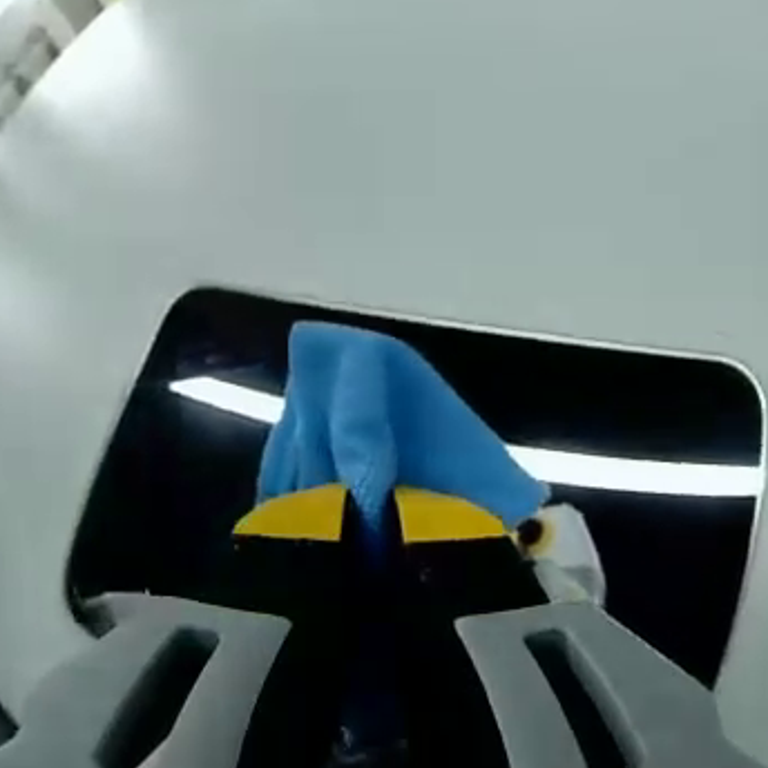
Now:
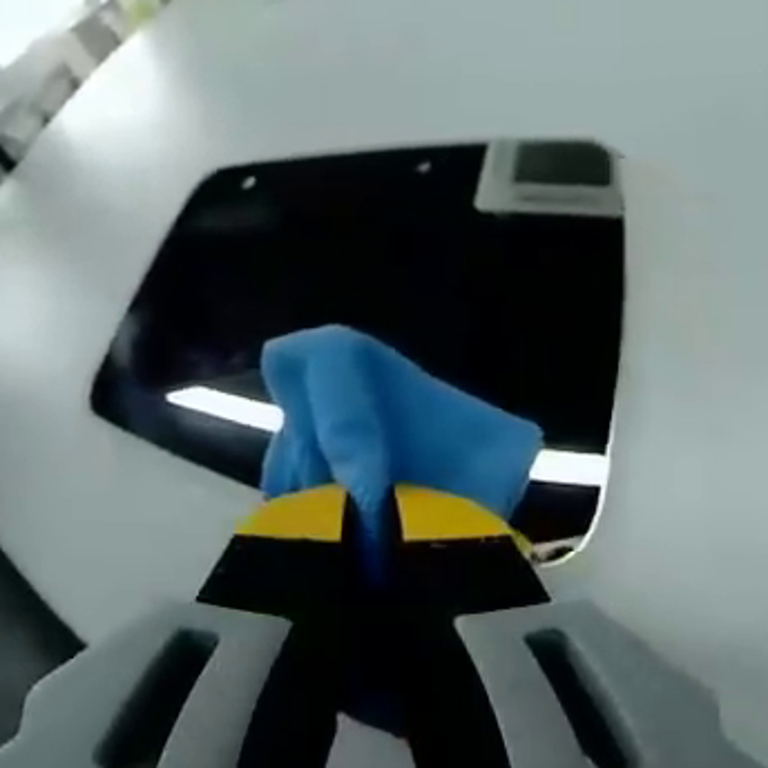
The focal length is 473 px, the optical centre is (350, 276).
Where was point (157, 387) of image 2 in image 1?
hidden
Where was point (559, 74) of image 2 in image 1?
[679, 218]
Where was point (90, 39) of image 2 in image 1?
[67, 5]
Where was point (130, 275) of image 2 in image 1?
[91, 428]
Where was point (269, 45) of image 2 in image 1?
[258, 69]
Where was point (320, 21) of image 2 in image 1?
[327, 40]
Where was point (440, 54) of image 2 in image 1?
[510, 142]
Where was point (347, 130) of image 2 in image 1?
[379, 265]
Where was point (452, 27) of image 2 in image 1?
[519, 91]
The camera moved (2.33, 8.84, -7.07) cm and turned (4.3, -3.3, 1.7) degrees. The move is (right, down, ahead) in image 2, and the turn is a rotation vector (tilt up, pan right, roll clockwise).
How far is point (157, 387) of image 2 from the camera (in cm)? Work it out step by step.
In image 1: hidden, so can't triangulate
Estimated depth ≈ 19.1 cm
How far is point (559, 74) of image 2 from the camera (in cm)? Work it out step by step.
In image 1: (679, 218)
Lens distortion: too large to triangulate
Estimated depth ≈ 20.9 cm
